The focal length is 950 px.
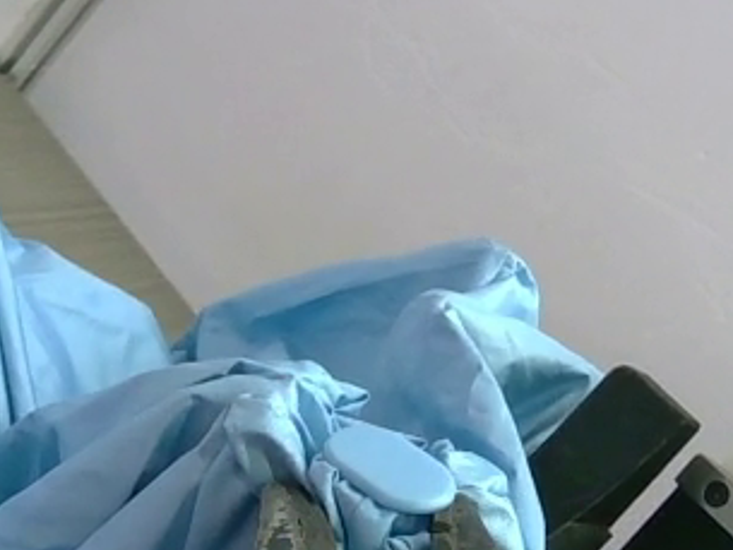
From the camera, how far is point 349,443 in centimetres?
14.4

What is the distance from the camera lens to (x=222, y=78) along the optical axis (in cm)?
81.7

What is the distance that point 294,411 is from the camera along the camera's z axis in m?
0.152

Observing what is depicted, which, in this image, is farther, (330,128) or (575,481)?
(330,128)

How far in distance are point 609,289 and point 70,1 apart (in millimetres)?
514

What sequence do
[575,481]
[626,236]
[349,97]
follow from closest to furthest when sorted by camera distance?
[575,481] < [626,236] < [349,97]

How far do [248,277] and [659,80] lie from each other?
1.204 ft

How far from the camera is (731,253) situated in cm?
68.5

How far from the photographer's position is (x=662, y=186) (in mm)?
698

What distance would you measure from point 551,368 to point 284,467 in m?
0.087

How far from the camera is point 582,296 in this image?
2.378ft

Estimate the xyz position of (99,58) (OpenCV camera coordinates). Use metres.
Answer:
(-0.230, -0.185, 0.859)

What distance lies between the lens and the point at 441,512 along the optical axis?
0.422ft

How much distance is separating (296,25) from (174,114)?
0.133 metres

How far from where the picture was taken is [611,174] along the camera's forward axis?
710mm

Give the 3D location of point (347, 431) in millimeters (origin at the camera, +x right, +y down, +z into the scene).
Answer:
(-3, 25, 147)

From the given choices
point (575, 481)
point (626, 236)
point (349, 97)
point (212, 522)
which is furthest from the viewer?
point (349, 97)

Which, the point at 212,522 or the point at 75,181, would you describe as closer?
the point at 212,522

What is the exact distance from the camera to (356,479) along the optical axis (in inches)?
5.30

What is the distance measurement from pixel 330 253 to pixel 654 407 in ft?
1.969

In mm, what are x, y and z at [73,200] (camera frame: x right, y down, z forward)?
(-233, -57, 777)

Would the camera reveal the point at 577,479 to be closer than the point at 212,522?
No

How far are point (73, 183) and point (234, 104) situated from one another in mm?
147
